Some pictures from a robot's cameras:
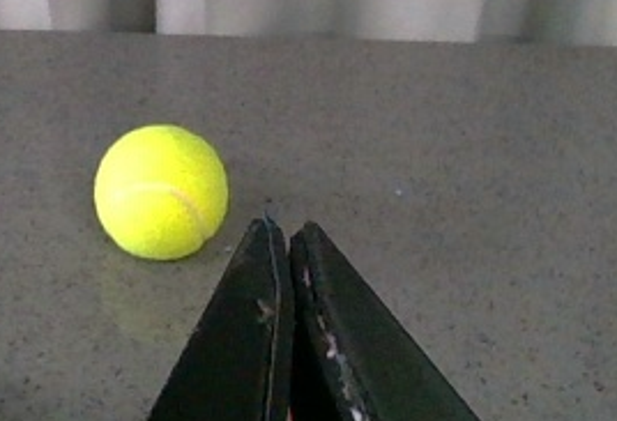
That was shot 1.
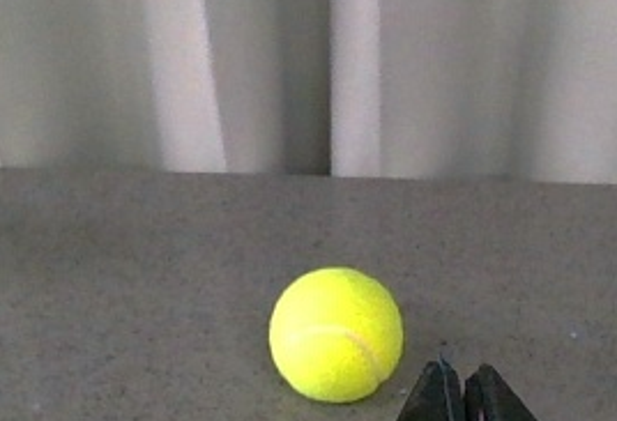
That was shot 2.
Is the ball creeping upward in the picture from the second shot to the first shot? yes
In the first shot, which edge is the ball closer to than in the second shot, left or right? left
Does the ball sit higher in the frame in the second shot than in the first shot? no
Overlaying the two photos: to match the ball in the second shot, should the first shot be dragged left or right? right
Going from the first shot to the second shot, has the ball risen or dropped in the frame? dropped
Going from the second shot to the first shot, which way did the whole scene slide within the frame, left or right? left
